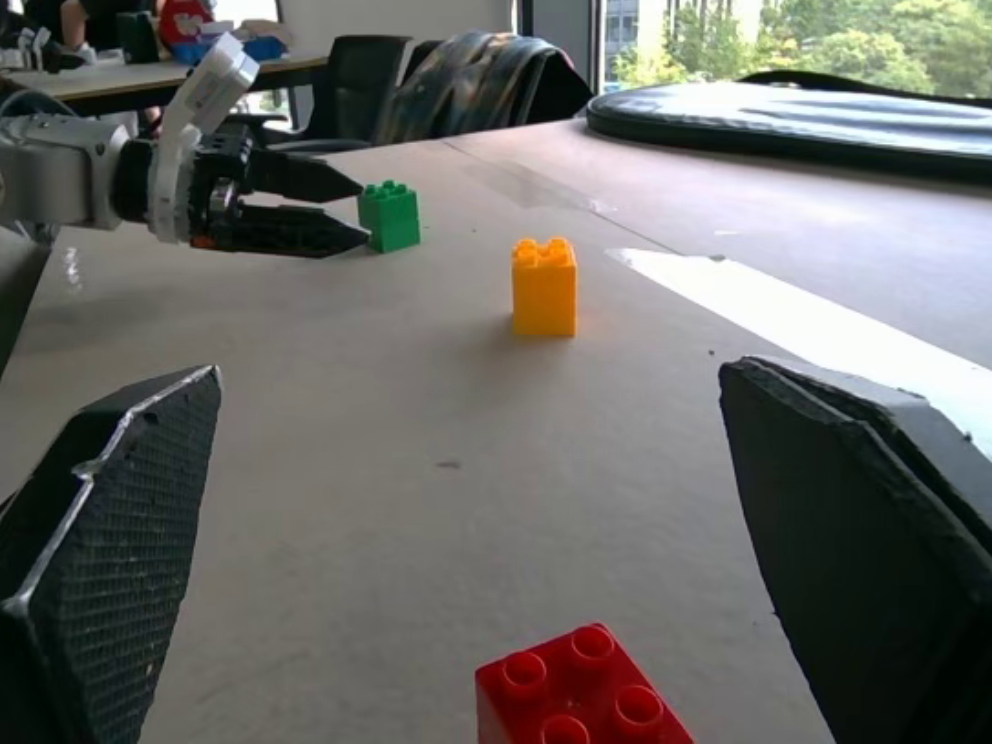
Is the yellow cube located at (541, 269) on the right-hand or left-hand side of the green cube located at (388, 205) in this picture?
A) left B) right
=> B)
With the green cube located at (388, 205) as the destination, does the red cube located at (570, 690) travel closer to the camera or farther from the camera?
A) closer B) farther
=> B)
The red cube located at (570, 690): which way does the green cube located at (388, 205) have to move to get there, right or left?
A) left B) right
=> B)
